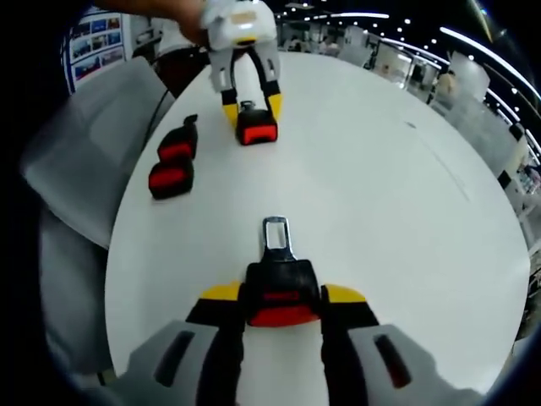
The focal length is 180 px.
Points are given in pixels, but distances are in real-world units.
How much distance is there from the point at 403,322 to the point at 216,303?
0.510 ft

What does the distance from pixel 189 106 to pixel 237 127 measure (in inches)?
8.86

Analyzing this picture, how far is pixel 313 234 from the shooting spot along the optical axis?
0.511ft

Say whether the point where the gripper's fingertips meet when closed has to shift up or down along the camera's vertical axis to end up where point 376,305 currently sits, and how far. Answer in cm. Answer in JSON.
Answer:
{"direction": "down", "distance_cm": 2.1}

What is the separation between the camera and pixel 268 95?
21.2cm

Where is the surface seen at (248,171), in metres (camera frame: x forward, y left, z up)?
(0.200, 0.032, 0.041)

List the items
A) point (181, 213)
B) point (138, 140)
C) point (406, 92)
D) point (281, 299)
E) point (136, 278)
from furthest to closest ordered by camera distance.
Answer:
1. point (406, 92)
2. point (138, 140)
3. point (181, 213)
4. point (136, 278)
5. point (281, 299)

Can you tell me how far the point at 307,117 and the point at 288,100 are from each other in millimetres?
94

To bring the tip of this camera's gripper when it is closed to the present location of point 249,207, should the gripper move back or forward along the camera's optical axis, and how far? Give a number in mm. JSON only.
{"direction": "forward", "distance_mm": 45}

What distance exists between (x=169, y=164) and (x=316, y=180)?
166mm

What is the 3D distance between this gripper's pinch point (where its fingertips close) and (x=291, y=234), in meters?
0.05

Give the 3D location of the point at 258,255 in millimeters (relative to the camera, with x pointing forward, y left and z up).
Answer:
(143, 15, -40)

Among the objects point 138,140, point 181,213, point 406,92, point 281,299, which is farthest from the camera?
point 406,92

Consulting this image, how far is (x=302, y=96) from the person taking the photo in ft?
1.19

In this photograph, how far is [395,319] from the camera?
0.11m

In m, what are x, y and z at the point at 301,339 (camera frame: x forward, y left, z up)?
(0.104, -0.018, -0.097)

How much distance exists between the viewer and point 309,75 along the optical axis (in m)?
0.53

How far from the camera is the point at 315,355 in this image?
95 mm

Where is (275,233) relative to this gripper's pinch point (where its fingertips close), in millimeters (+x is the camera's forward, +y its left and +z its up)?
(30, 5, 39)

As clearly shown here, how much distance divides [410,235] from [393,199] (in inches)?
1.99

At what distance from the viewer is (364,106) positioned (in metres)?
0.36

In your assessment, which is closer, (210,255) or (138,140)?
(210,255)

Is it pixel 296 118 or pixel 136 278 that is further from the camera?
pixel 296 118

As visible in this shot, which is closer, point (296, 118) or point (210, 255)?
point (210, 255)

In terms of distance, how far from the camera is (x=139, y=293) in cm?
11.3

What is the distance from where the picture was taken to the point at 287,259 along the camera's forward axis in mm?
131

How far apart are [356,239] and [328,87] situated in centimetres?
48.8
